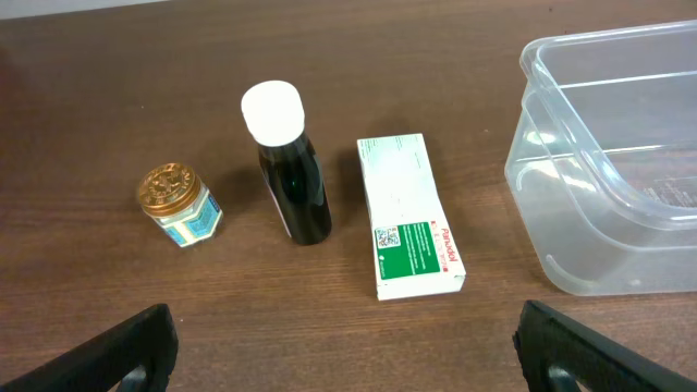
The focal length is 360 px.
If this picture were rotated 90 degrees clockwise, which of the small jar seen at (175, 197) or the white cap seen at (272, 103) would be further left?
The small jar.
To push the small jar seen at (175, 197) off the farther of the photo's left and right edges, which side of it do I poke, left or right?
Left.
